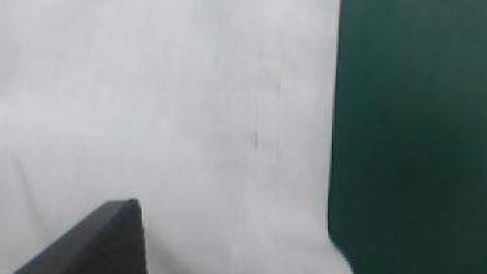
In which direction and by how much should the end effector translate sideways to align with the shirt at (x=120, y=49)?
Left by 5.4 centimetres.

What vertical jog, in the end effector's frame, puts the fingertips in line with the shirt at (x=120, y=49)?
Up by 1.3 centimetres.

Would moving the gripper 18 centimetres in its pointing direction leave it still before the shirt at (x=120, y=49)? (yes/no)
No.

